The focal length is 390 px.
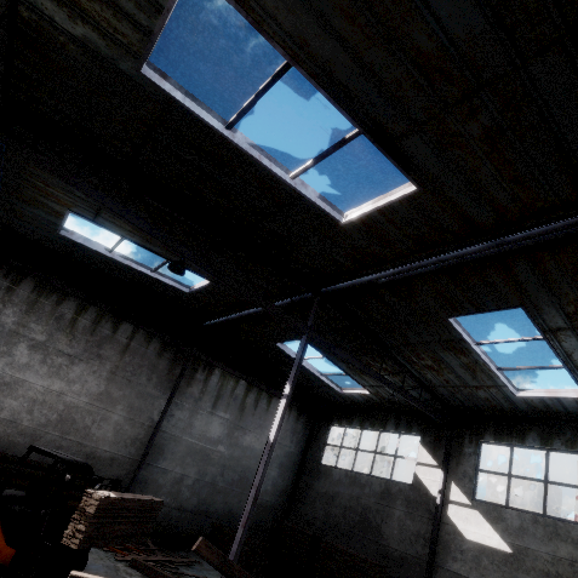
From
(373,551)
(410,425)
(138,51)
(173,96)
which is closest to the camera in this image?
(138,51)

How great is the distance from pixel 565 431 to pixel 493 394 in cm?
232

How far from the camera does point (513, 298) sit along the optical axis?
862 cm

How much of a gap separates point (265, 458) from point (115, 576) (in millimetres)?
5027

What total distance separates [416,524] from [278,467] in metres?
7.41

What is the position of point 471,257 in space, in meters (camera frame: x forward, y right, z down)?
(7.84, 3.75, -0.60)

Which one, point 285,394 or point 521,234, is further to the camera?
point 285,394

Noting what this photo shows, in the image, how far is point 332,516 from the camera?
16365 millimetres

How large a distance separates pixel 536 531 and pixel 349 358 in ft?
24.9

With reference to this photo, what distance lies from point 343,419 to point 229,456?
5863 mm

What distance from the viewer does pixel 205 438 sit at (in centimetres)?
1681

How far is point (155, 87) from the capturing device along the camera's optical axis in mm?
6456

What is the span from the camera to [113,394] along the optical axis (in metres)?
15.0

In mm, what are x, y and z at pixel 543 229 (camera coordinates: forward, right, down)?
(6892, 4583, -1033)

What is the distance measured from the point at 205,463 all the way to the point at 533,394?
13.1 m

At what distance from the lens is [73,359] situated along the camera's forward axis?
47.7ft

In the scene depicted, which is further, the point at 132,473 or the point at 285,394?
the point at 132,473

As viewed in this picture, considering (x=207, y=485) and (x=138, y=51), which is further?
(x=207, y=485)

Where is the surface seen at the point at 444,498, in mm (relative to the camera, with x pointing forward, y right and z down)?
(13208, 5644, 7650)

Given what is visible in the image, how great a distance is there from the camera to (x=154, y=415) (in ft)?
51.7

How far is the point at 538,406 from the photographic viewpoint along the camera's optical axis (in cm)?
1188

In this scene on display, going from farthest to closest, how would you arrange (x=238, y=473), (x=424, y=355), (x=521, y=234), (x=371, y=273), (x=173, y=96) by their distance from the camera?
(x=238, y=473) → (x=424, y=355) → (x=371, y=273) → (x=521, y=234) → (x=173, y=96)

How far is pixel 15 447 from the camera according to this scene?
42.4ft
